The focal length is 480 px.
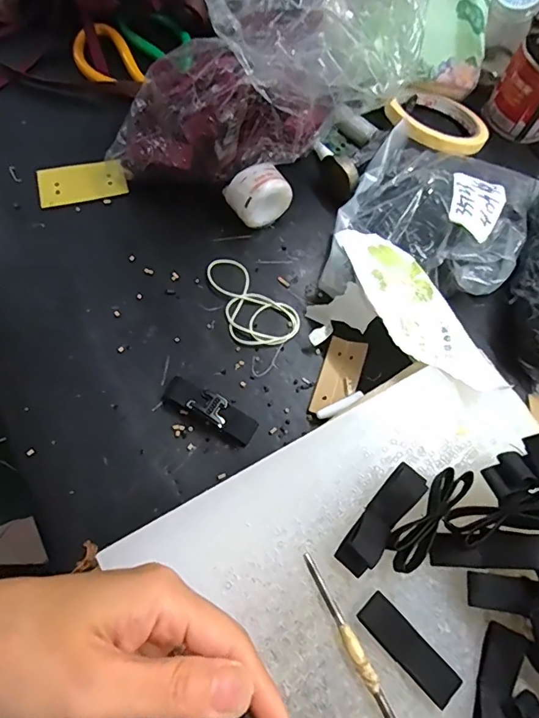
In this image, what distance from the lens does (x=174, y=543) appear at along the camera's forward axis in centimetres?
25.4

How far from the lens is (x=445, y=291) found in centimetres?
38.1

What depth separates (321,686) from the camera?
239 mm

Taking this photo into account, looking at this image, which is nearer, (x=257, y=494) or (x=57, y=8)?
(x=257, y=494)

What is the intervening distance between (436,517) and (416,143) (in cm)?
30.7

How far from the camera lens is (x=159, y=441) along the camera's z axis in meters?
0.317

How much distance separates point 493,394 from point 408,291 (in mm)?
86

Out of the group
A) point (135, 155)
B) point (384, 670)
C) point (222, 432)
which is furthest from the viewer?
point (135, 155)

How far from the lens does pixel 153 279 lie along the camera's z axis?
36.1 cm

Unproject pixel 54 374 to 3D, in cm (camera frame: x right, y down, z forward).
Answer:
(-14.4, 1.0, 32.2)

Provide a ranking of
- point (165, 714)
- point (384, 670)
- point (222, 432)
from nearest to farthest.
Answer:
point (165, 714), point (384, 670), point (222, 432)

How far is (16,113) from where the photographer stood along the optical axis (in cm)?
40.4

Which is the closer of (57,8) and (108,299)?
(108,299)

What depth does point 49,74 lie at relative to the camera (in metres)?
0.426

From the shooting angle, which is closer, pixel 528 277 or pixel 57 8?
pixel 528 277

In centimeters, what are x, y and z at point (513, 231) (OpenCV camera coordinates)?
(18.6, -9.7, 36.7)

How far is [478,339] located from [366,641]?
0.791 ft

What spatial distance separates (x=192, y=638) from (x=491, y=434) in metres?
0.208

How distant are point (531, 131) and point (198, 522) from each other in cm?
44.6

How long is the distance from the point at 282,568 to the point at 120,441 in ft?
0.434

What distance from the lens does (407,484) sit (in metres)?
0.265

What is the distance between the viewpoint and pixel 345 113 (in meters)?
0.411

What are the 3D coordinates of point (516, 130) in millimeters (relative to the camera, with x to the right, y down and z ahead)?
(227, -211, 444)
